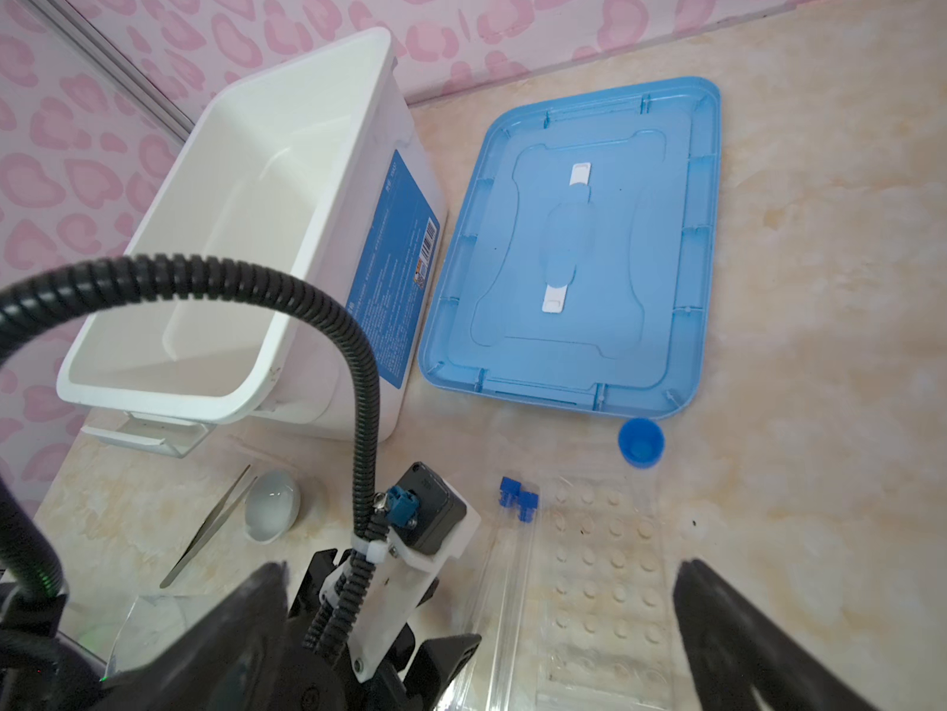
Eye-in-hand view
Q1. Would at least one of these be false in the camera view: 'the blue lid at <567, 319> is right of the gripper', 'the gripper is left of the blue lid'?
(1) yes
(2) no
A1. (2) no

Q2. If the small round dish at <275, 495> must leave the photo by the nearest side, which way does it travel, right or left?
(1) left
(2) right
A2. (1) left

